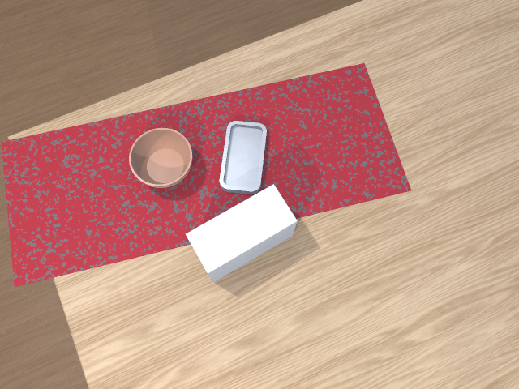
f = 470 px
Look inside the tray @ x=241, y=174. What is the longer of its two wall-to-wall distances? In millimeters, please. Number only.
92
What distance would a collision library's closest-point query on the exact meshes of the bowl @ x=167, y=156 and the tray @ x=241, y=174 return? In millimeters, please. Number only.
41
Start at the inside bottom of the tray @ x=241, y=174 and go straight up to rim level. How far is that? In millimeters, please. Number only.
8
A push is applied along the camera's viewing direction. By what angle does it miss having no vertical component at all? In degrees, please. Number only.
72
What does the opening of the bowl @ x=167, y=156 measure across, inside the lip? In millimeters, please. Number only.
78
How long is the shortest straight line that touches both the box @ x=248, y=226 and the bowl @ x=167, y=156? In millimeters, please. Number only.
78
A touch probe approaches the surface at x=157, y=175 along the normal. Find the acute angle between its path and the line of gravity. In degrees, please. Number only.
0
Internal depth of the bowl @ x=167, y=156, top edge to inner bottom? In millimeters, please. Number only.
33
